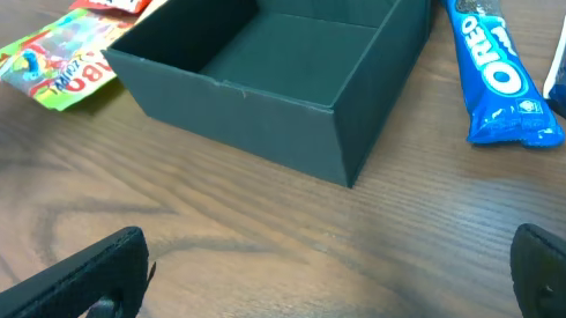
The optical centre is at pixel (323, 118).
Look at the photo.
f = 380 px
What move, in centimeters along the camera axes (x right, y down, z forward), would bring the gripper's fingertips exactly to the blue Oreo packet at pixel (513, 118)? (12.2, -3.5, 14.5)
